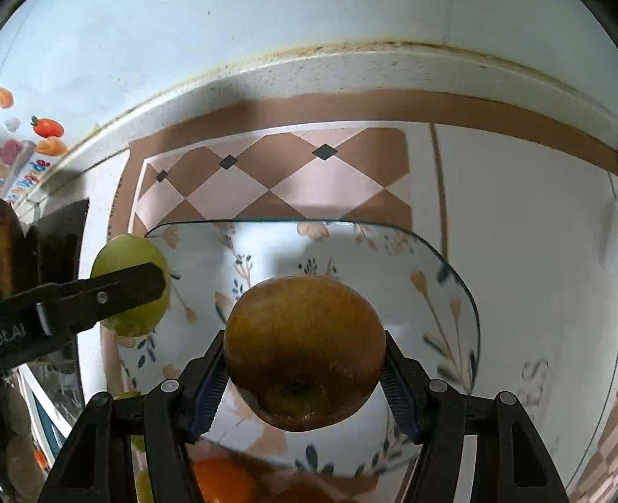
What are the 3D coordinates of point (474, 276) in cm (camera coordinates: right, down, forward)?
(10.9, 1.5, 14.3)

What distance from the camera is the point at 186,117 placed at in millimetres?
219

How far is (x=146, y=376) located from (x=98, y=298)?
144 mm

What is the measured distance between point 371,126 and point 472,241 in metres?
0.11

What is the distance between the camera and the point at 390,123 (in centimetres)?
17.4

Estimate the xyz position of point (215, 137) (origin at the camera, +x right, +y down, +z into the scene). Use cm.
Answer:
(-8.6, -10.7, 21.3)

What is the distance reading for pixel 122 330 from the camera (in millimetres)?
108

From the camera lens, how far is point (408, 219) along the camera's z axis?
6.33 inches

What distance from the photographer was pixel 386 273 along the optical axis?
0.480ft

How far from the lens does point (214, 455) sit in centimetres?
16.5

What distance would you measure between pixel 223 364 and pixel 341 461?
4.25 inches

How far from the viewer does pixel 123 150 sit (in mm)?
260

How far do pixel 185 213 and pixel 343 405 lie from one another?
19.7cm

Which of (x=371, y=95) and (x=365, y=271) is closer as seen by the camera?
(x=365, y=271)

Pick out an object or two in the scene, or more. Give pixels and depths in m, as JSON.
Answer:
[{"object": "brown apple", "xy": [305, 352], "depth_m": 0.076}]

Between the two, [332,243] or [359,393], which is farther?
[332,243]

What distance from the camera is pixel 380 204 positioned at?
0.17 metres

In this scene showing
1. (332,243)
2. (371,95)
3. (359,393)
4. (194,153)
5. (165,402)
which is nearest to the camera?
(165,402)
